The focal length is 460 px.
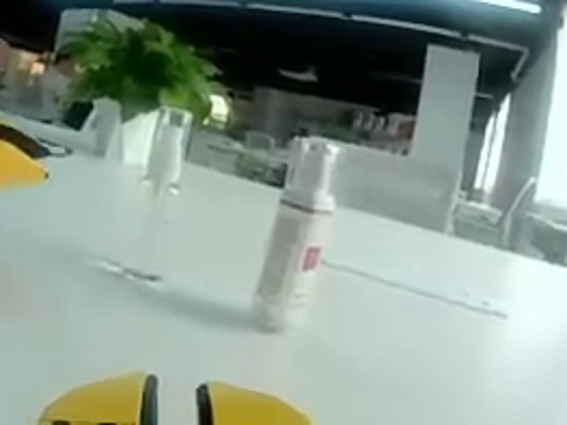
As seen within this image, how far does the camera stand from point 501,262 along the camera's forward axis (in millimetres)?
800

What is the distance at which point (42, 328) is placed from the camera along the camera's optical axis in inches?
7.84

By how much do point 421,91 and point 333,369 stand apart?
5335 millimetres

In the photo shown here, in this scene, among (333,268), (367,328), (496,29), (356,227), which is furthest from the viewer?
(496,29)

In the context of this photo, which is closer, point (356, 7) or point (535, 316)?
point (535, 316)

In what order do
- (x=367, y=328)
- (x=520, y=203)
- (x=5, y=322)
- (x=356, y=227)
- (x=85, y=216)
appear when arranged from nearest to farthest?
(x=5, y=322) → (x=367, y=328) → (x=85, y=216) → (x=356, y=227) → (x=520, y=203)

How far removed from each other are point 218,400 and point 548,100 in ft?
14.923

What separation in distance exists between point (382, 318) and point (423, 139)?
16.800ft

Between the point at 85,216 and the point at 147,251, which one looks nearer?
the point at 147,251

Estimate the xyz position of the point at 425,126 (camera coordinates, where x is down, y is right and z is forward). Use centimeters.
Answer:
(-95.8, 169.7, 513.3)

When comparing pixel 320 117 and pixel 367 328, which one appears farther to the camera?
pixel 320 117

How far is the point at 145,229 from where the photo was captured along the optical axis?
17.60 inches

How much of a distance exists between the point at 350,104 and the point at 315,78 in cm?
50.9

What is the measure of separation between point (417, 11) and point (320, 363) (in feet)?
15.850

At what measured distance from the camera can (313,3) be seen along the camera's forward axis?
4.502m

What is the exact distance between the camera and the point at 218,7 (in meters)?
4.893

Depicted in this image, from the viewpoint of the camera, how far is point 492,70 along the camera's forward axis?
512.0 centimetres

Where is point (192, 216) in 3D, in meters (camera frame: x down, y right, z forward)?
(0.006, -0.115, 0.574)

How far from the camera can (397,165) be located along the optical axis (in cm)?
119.7

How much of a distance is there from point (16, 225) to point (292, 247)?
0.764 ft

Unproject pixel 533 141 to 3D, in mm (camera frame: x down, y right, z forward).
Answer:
(-604, 2494, 3984)

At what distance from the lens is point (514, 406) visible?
23.7 centimetres

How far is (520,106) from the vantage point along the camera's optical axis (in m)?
4.623
